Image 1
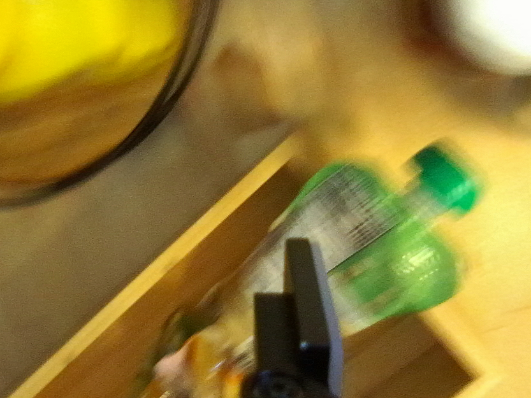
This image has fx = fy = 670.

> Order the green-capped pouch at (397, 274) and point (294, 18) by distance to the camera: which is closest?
green-capped pouch at (397, 274)
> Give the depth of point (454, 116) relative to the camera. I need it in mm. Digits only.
342
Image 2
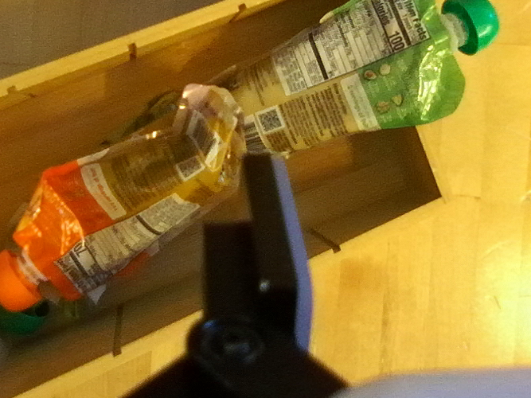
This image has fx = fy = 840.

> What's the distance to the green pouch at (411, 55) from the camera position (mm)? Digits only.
441
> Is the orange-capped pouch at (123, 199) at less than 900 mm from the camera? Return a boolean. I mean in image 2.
True
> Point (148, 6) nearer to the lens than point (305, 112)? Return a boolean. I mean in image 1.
True
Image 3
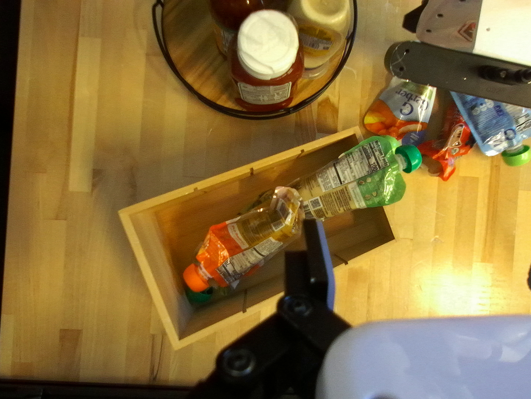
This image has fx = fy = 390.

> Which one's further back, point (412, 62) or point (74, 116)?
point (74, 116)
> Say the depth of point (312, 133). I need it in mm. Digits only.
508
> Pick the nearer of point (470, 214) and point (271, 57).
point (271, 57)
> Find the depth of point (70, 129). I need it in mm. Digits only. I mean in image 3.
498
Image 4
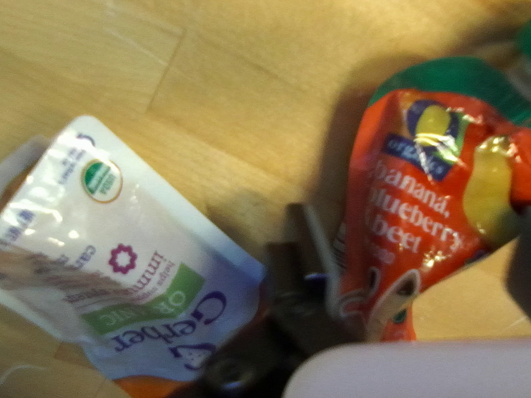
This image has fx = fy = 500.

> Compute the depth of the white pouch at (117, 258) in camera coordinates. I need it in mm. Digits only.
136
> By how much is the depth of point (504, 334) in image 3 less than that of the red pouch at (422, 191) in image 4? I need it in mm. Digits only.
71
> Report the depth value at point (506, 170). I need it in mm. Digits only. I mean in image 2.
535
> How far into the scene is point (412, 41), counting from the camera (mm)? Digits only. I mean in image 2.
440
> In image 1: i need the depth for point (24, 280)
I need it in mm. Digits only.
399
